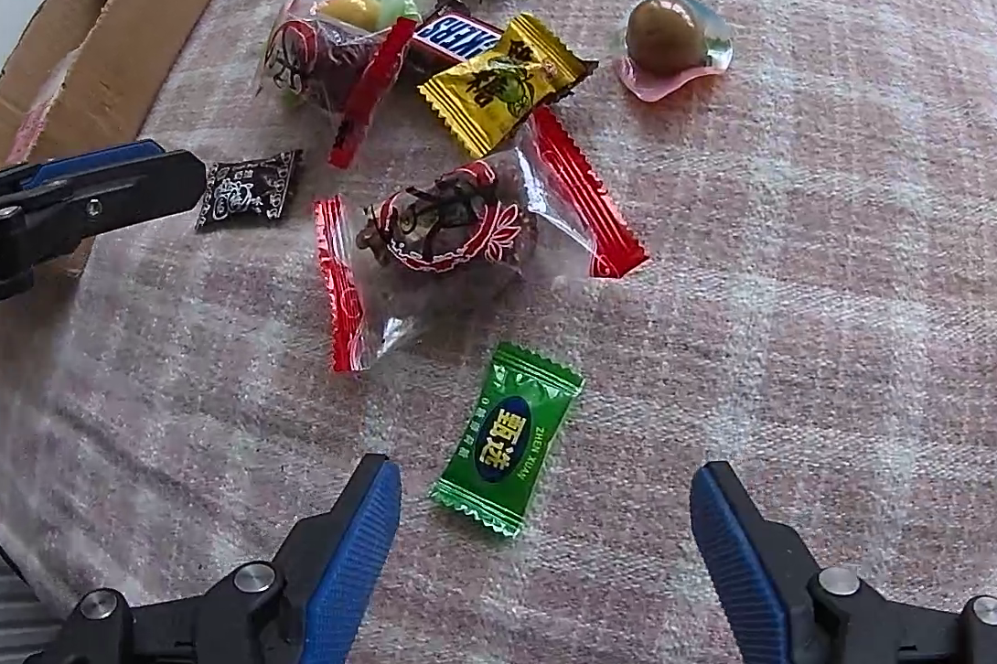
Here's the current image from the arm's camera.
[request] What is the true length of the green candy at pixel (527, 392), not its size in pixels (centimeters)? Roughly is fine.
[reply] Approximately 5 centimeters.
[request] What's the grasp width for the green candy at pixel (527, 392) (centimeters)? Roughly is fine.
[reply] Approximately 2 centimeters.
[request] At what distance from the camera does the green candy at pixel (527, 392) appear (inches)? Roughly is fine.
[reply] Approximately 6 inches.
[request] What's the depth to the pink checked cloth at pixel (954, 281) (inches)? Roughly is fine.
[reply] Approximately 5 inches.
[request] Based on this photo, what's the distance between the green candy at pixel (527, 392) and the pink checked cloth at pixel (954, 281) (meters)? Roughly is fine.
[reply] Approximately 0.13 meters.
